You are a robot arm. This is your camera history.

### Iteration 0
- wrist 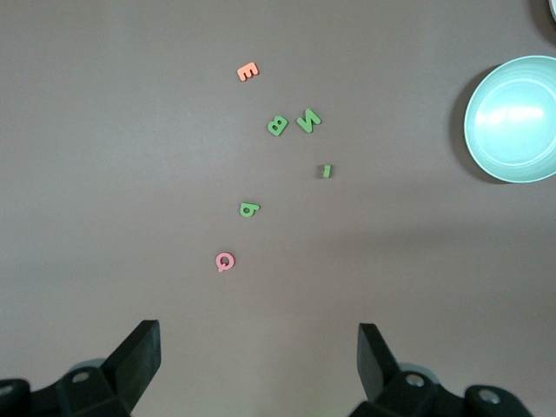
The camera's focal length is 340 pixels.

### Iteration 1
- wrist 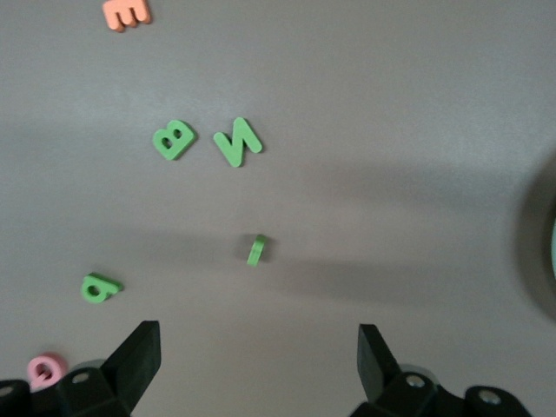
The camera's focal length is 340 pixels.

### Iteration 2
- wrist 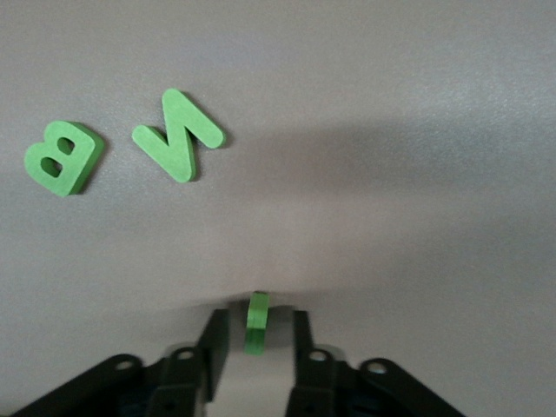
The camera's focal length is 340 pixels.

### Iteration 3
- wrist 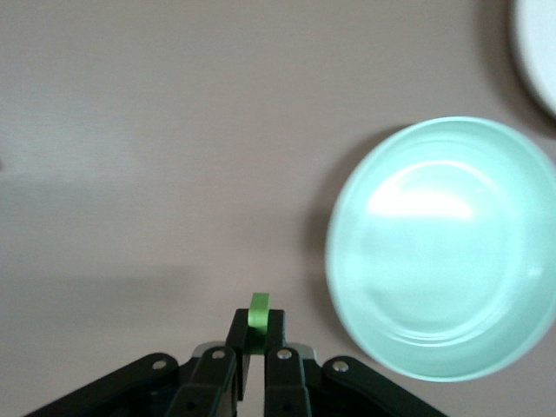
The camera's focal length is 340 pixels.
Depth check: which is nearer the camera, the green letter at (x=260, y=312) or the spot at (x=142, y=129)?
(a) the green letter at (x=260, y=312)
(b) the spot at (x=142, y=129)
(a)
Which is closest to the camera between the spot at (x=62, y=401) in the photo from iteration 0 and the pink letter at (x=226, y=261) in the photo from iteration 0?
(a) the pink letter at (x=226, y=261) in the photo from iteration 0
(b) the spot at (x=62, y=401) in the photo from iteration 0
(b)
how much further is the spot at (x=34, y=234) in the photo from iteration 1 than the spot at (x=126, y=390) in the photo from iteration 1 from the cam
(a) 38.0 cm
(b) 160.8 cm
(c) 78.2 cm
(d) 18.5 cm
(d)
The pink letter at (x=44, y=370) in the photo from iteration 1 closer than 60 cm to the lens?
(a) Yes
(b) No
(a)
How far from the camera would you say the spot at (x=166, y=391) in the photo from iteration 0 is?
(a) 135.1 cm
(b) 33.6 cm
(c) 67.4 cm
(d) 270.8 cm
(c)
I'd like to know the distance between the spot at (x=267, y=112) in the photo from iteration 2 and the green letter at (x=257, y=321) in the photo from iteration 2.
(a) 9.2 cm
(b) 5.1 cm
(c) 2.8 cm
(a)
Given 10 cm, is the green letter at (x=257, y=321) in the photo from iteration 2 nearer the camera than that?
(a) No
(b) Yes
(a)
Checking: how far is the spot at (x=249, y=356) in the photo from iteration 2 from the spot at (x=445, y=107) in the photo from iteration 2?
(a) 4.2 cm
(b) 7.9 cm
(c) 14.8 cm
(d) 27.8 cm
(c)
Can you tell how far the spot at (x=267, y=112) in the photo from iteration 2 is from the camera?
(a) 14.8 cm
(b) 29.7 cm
(a)
